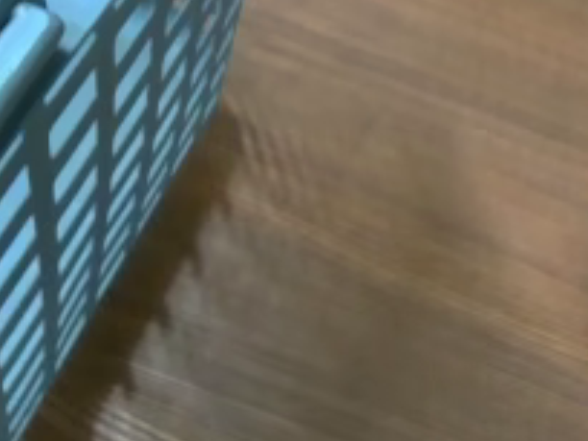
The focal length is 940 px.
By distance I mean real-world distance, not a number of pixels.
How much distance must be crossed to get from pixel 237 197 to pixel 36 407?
6.52 inches

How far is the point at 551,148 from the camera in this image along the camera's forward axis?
0.552 m

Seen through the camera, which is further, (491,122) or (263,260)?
(491,122)

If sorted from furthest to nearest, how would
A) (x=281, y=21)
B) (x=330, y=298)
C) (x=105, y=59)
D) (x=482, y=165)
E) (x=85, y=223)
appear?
(x=281, y=21)
(x=482, y=165)
(x=330, y=298)
(x=85, y=223)
(x=105, y=59)

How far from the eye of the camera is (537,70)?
0.587 m

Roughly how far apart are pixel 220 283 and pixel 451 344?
121mm

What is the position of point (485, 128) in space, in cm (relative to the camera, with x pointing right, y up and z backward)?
(11.5, 5.5, -55.4)

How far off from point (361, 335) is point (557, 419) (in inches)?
4.24

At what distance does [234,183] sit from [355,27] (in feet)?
0.466

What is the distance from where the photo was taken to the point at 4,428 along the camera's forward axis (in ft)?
1.171

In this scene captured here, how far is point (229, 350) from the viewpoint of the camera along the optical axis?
459mm

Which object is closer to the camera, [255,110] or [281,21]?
[255,110]

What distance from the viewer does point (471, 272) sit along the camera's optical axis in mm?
498

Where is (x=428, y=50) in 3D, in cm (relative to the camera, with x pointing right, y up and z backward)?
(8.5, 10.5, -58.4)

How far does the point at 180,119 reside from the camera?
0.406m

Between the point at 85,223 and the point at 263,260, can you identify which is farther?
the point at 263,260

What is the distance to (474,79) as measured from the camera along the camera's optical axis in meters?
0.575

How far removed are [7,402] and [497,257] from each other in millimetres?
272

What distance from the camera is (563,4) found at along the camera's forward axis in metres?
0.623

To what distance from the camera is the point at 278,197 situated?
511mm

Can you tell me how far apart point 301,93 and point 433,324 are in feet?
0.528

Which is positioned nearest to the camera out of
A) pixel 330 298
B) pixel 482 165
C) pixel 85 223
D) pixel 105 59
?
pixel 105 59

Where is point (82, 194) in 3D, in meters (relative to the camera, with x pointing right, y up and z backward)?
(-0.066, 0.008, -0.306)
